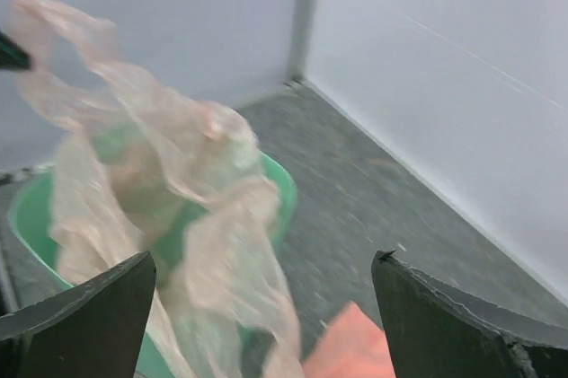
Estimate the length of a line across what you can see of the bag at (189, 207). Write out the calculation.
True size ≈ 17.2 cm
Edges: (52, 236), (277, 190)
Size in pixels = √((277 − 52)² + (236 − 190)²) = 230 px
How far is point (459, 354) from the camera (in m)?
0.08
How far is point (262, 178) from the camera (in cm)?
32.0
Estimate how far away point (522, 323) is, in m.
0.08
